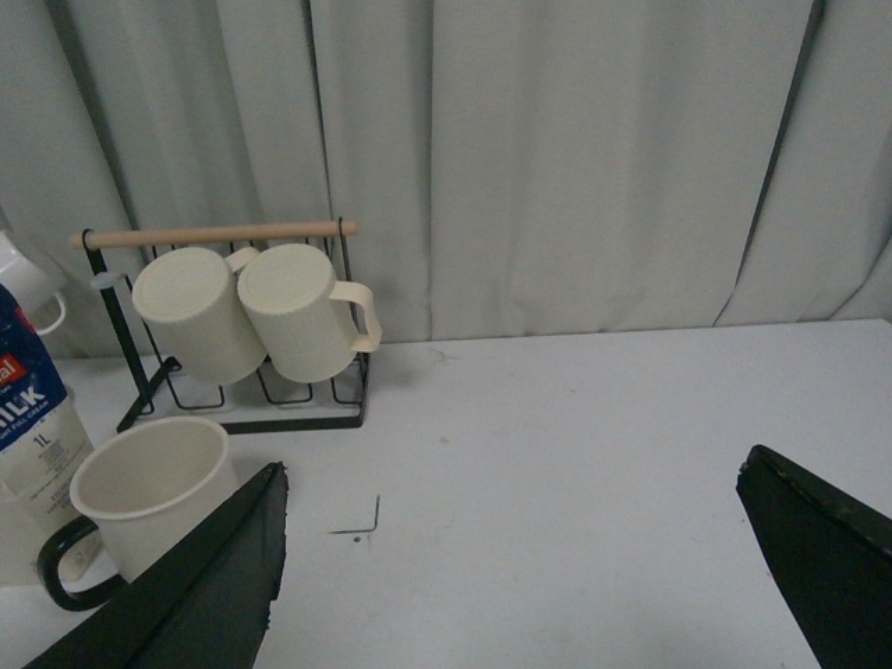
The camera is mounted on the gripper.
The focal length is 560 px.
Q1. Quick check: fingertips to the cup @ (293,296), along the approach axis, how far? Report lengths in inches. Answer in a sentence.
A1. Measured along the approach axis, the fingertips are short of the cup @ (293,296) by 12.0 in.

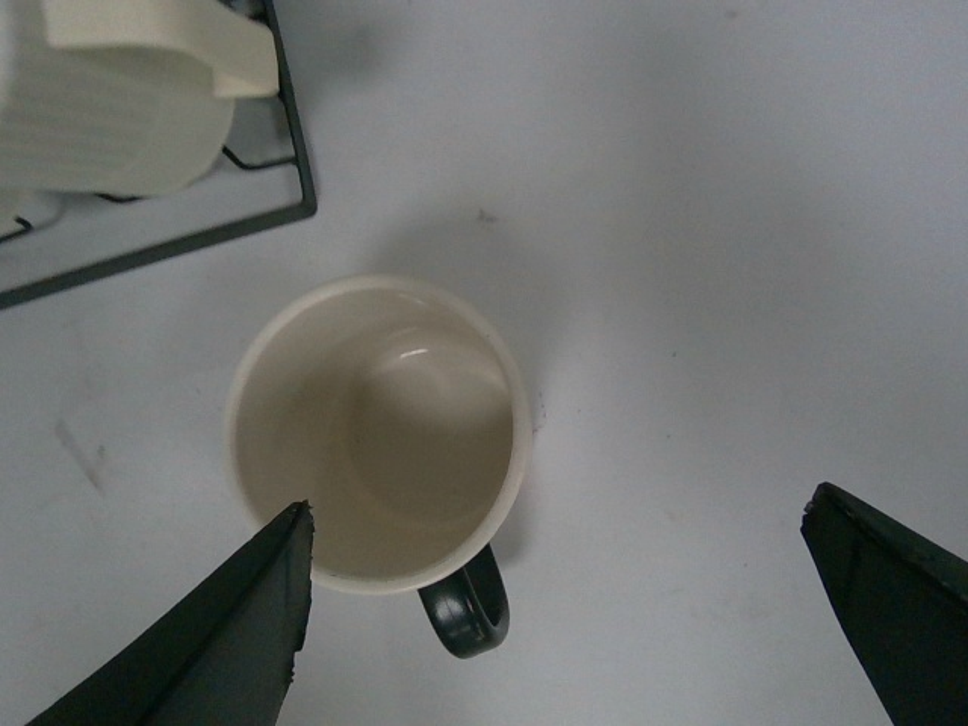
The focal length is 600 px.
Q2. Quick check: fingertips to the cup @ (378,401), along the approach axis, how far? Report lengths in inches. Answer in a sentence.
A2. Measured along the approach axis, the fingertips are short of the cup @ (378,401) by 5.8 in.

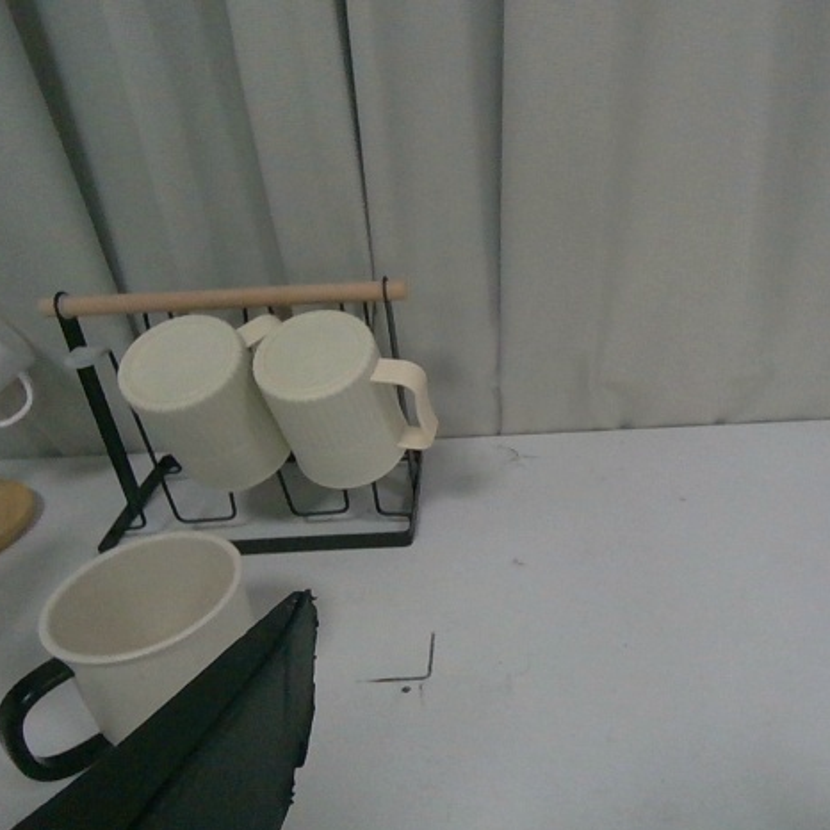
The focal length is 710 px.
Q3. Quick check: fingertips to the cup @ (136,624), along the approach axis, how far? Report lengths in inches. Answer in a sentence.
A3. Measured along the approach axis, the fingertips are short of the cup @ (136,624) by 8.4 in.

